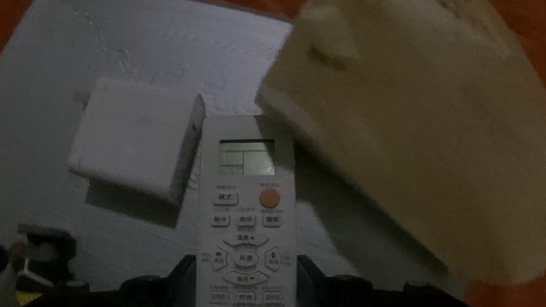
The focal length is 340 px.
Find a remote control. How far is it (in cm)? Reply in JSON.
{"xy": [246, 258], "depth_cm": 13.0}
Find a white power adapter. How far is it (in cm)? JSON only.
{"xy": [138, 133], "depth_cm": 15.1}
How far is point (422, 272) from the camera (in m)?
0.159
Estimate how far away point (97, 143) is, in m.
0.152
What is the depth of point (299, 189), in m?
0.168
